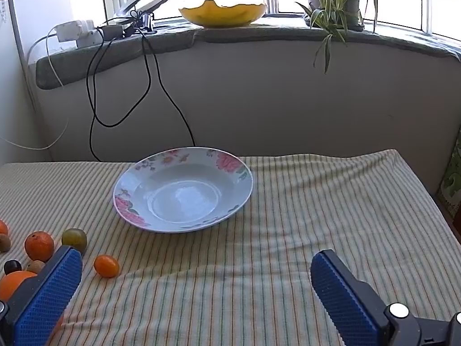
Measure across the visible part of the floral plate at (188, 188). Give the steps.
True size ≈ 17.3 cm
Edges: (113, 200), (252, 180)
Size in pixels = √((252 - 113)² + (200 - 180)²) = 140 px
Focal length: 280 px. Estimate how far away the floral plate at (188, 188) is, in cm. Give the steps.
Depth = focal length × true size / size in pixels = 280 × 17.3 / 140 = 34.6 cm
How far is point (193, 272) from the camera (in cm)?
26.1
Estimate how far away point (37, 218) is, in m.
0.359
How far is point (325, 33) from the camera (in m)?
0.458
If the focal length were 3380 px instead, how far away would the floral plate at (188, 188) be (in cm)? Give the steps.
Depth = focal length × true size / size in pixels = 3380 × 17.3 / 140 = 417.7 cm
